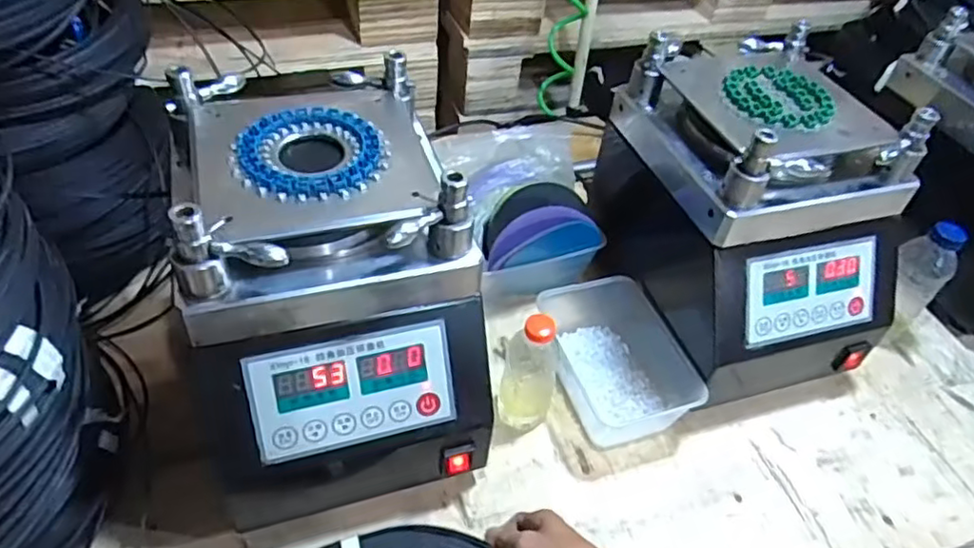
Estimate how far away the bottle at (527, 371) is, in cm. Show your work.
Opposite edges: (535, 313), (521, 431)
Actual size ~ 11.4 cm
Apparent size = sqrt((535 - 521)**2 + (431 - 313)**2) = 119 px
Focal length ~ 650 px
Depth = focal length * actual size / apparent size = 650 * 11.4 / 119 = 62.3 cm
